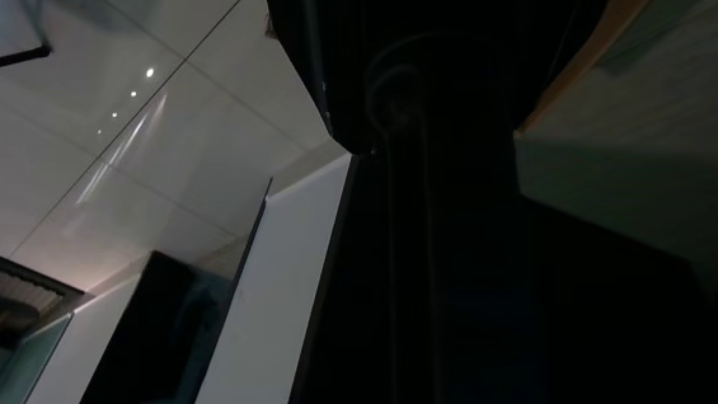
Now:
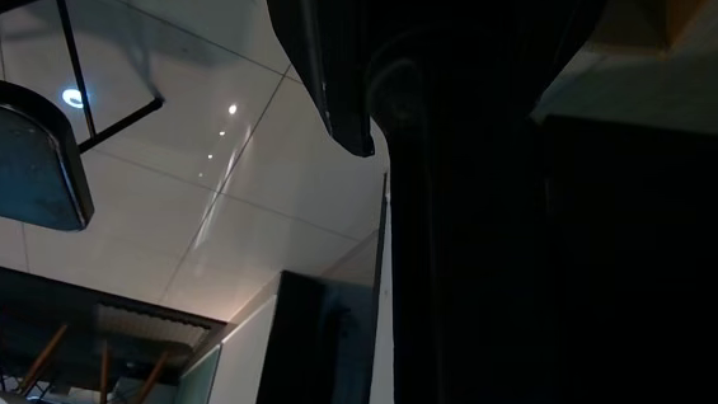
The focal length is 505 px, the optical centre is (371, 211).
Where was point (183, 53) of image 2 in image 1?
[82, 10]
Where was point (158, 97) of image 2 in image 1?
[45, 45]
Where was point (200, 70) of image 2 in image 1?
[98, 31]
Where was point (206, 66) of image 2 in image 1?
[105, 29]
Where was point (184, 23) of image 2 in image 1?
out of view
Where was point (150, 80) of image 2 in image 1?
[40, 26]
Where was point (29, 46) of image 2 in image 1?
out of view
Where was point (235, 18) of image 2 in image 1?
out of view
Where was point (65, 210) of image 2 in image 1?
out of view
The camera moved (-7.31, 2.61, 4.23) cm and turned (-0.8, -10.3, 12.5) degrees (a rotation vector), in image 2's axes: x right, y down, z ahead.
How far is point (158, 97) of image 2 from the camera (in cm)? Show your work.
Same point in image 1: (45, 45)
Lens distortion: small
Corrected for the turn = (45, 45) rotated by (0.8, 10.3, -12.5) degrees = (135, 112)
Parallax in x = 135 - 158 = -23 px
Pixels from centre = 135 - 371 = -236 px
Depth = (focal length * move right - pixels from centre * move ahead) / parallax = (505 * (-7.31) - (-236) * 4.23) / (-23) = (-3691.55 - (-998.28)) / (-23) = -2693.27 / (-23) = 117.1 cm
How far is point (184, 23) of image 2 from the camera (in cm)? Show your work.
Same point in image 1: out of view, so can't triangulate
Depth by eye ~ 99.1 cm
